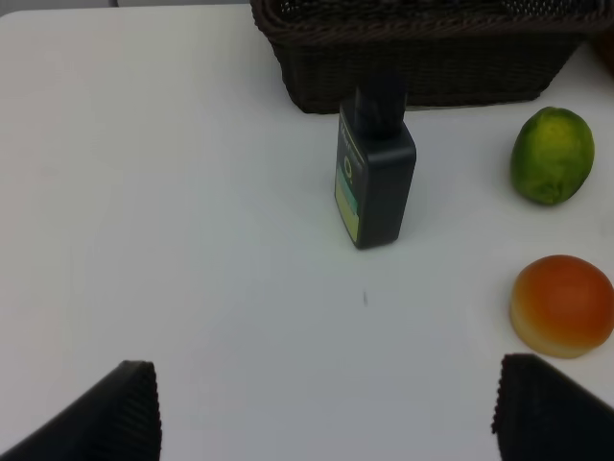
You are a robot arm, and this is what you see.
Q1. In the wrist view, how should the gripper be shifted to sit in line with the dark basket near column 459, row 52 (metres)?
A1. 0.12 metres to the right, then 0.03 metres up

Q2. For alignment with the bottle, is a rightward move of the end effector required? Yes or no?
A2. yes

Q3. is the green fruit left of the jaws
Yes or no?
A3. no

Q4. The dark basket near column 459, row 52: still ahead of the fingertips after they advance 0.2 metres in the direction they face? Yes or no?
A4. yes

